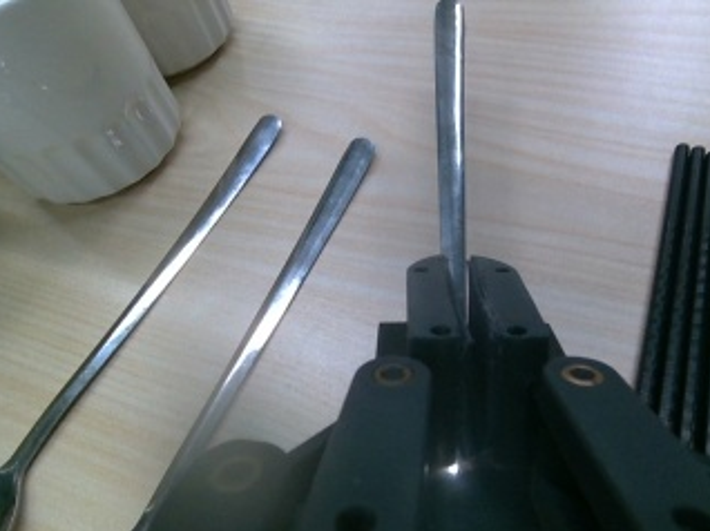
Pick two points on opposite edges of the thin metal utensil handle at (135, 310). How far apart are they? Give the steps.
Actual span ≈ 13.4 cm
Edge pixels: (18, 469), (277, 119)
Apparent span = sqrt((277 - 18)^2 + (469 - 119)^2) = 435 px
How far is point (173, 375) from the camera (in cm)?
13.8
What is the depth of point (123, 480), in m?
0.124
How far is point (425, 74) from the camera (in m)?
0.196
